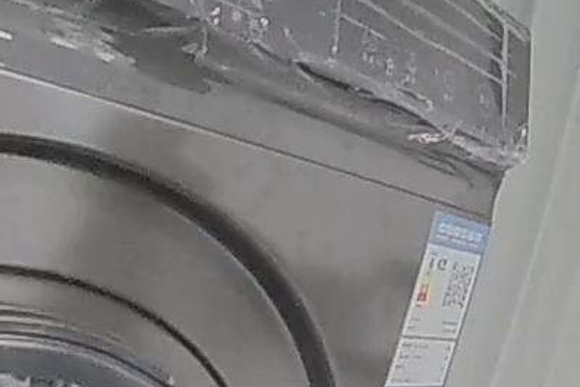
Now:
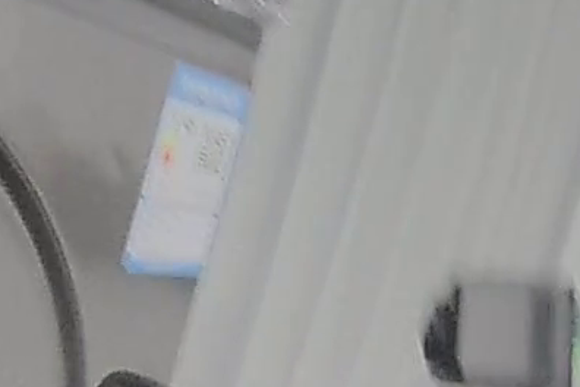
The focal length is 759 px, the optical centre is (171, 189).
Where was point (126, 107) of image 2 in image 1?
[395, 255]
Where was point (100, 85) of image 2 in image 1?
[373, 239]
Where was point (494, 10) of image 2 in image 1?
out of view
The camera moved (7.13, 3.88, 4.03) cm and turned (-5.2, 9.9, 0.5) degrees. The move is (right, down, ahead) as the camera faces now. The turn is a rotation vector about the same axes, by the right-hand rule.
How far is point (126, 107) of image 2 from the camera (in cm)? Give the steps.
Match in image 1: (395, 255)
Lens distortion: small
Without the rotation = (395, 255) rotated by (5.2, -9.9, -0.5) degrees = (258, 183)
Parallax in x = 258 − 126 = 132 px
Pixels from centre = 258 − 171 = 87 px
Depth = (focal length × move right − pixels from centre × move ahead) ÷ parallax = (759 × 7.13 − 87 × 4.03) ÷ 132 = (5411.67 − 350.61) ÷ 132 = 5061.06 ÷ 132 = 38.3 cm
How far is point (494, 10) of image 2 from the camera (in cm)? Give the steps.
Match in image 1: out of view, so can't triangulate
Estimated depth ≈ 157.0 cm
